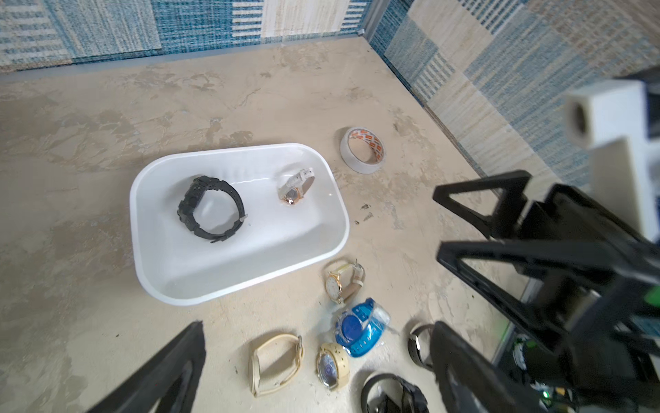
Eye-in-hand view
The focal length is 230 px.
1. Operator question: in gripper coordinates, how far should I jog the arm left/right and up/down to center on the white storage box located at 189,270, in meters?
left by 0.158 m; down by 0.111 m
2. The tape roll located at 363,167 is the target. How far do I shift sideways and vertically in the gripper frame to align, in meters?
right by 0.082 m; down by 0.053 m
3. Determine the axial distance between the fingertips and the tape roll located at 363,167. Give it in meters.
0.345 m
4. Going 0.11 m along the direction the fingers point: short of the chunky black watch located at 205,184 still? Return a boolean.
true
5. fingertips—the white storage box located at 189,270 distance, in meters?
0.246 m
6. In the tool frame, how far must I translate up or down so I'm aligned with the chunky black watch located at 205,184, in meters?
down by 0.026 m
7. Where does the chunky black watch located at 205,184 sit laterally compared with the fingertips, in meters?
left by 0.142 m
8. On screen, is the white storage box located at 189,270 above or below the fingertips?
above
